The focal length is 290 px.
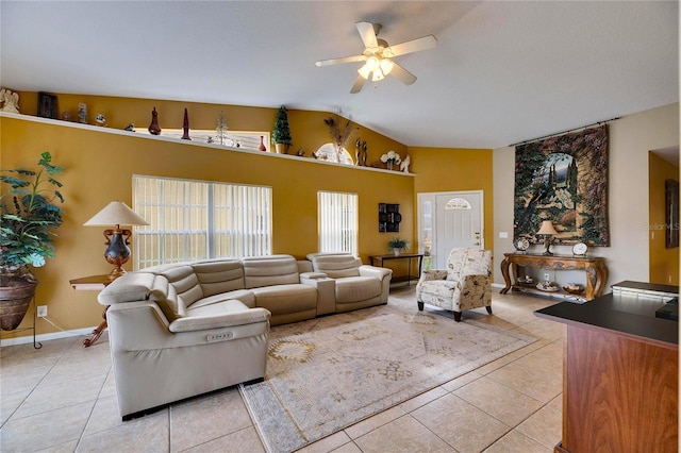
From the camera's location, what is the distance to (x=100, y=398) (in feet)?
7.14

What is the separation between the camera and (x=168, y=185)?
12.8 feet

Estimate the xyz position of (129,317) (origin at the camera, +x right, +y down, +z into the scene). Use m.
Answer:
(-1.43, 0.61, 1.93)

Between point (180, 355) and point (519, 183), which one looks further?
point (519, 183)

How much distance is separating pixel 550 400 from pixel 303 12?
3689 millimetres

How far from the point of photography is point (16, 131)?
3.11 metres

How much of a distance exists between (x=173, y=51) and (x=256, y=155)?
5.88 ft

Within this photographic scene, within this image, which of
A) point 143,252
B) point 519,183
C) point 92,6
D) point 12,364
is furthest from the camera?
point 519,183

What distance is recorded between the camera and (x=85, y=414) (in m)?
1.99

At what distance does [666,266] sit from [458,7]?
5574 millimetres

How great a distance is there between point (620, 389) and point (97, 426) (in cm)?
299

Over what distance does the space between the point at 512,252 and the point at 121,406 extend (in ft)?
19.8

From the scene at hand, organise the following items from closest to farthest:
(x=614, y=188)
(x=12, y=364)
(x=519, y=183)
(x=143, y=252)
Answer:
1. (x=12, y=364)
2. (x=143, y=252)
3. (x=614, y=188)
4. (x=519, y=183)

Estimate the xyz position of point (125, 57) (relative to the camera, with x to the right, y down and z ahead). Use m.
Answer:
(-2.21, -1.73, 2.93)

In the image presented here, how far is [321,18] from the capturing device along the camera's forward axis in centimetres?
260

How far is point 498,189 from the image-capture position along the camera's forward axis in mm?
5785

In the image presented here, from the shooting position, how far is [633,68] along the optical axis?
10.5ft

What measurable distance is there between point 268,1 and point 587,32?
2.92 m

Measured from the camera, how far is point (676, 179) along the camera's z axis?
5324 mm

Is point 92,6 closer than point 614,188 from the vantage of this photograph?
Yes

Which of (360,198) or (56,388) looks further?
(360,198)

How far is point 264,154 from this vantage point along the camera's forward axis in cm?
457

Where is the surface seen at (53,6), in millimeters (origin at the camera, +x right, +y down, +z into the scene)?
(-2220, -1701, 2217)
